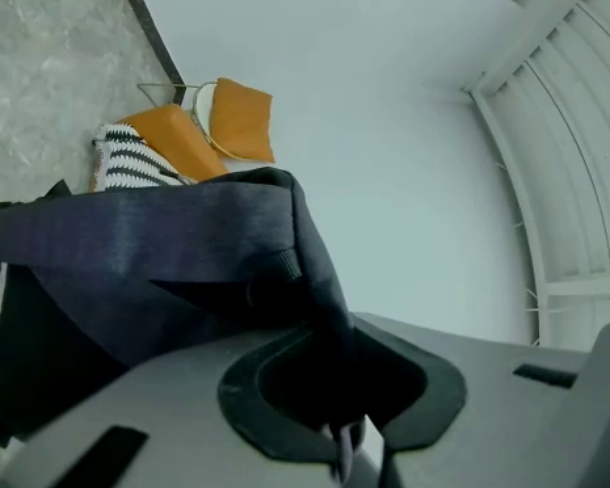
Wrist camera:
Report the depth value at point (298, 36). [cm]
approximately 86.9 centimetres
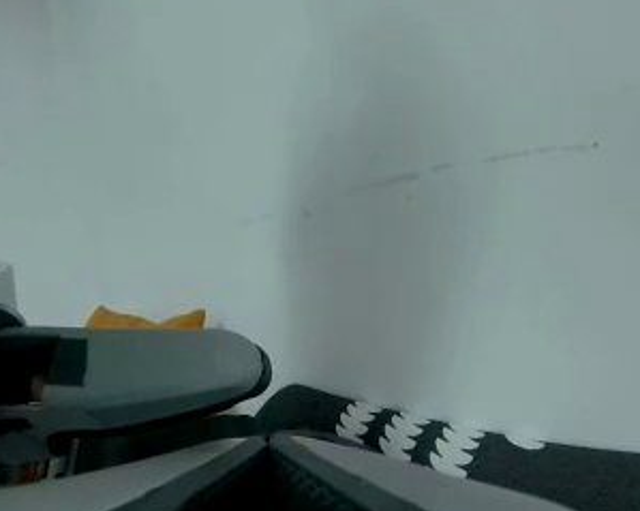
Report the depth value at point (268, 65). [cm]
approximately 43.3 centimetres
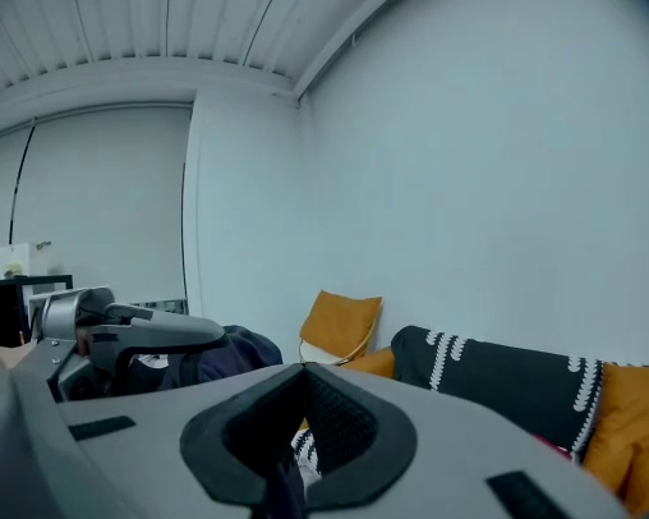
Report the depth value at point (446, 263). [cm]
approximately 84.0 centimetres
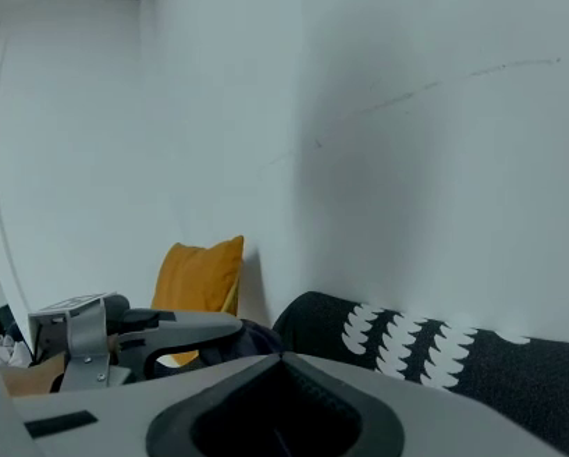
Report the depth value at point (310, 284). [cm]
approximately 43.6 centimetres
